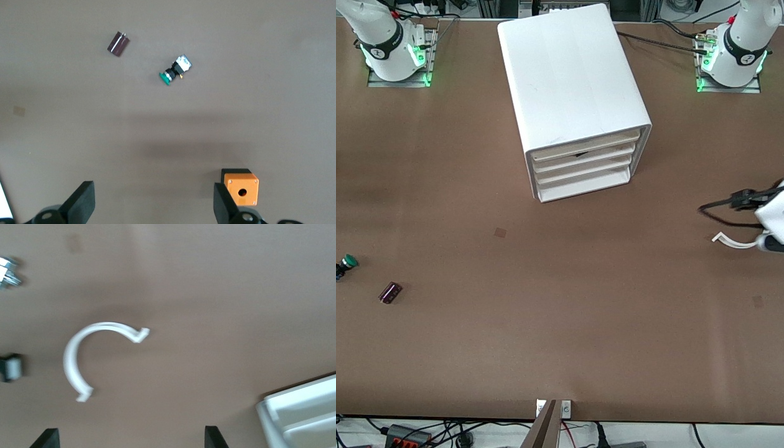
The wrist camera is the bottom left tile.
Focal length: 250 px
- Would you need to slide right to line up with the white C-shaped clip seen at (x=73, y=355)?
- no
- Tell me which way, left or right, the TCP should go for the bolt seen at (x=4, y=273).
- left
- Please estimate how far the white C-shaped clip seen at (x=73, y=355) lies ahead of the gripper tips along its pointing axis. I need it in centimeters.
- 31.0 cm
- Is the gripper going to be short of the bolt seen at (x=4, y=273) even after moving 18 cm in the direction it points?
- yes
